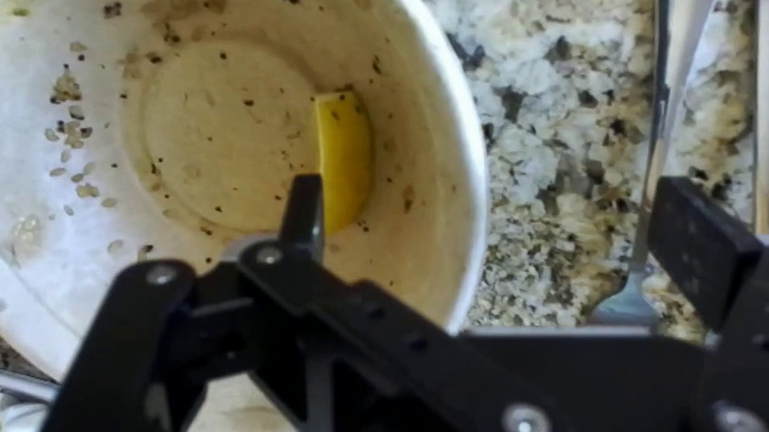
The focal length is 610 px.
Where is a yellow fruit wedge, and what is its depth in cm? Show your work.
Location: (342, 117)
Edges: (341, 92), (351, 222)
Size in the image = sqrt((351 - 341)**2 + (222 - 92)**2) = 130 px
True size ~ 5.2 cm
Depth = focal length * true size / size in the image = 610 * 5.2 / 130 = 24.4 cm
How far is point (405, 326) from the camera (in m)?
0.088
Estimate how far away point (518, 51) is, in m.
0.222
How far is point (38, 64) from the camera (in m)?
0.233
